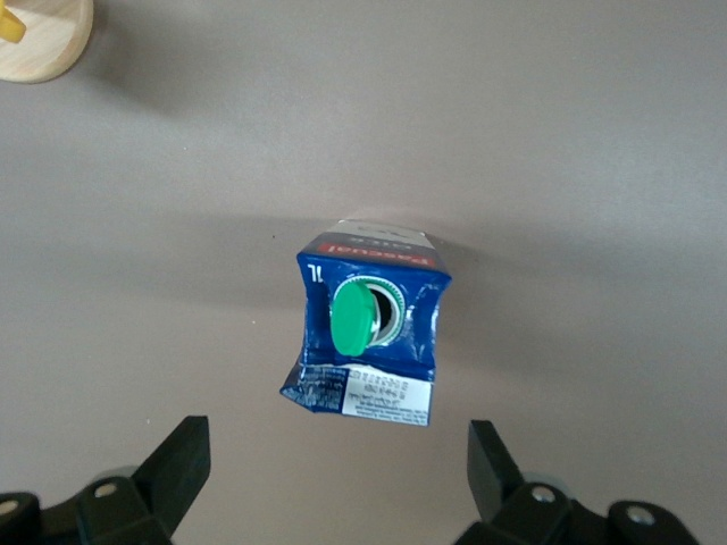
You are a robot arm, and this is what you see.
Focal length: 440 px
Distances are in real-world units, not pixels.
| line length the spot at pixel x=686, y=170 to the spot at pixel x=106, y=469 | 607 mm. |
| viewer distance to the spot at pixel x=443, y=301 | 393 mm. |
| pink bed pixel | Not found. |
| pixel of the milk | x=369, y=336 |
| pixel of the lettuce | Not in this picture. |
